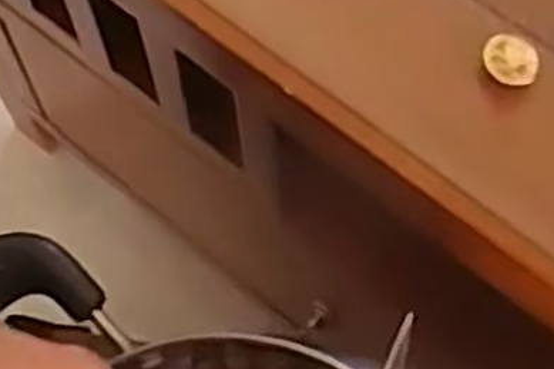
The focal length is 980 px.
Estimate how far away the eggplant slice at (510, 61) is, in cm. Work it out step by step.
Edge pixels: (481, 62), (540, 62)
Actual size ≈ 2.2 cm
Apparent size = 540 - 481 = 59 px
Depth = focal length * actual size / apparent size = 980 * 2.2 / 59 = 36.5 cm
